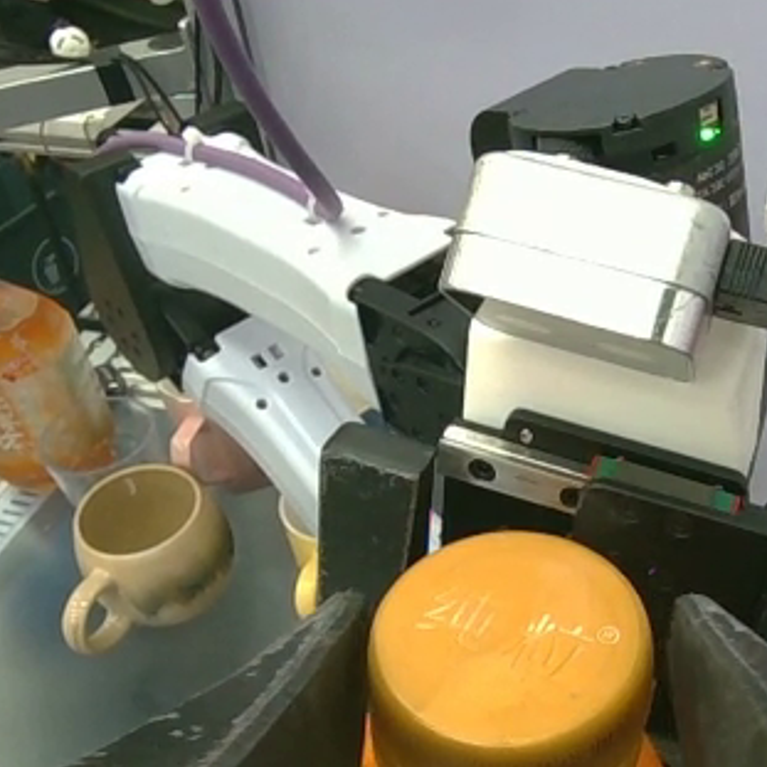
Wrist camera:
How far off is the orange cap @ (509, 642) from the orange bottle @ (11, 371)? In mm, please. Looks like 685 mm.
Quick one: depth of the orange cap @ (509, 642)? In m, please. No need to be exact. I'd say 0.13 m.
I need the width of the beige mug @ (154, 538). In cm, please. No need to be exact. Around 10 cm across.
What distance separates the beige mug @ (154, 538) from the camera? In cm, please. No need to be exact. Looks like 67 cm.
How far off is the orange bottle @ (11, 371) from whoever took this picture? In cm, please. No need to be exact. The orange bottle @ (11, 371) sits about 70 cm away.
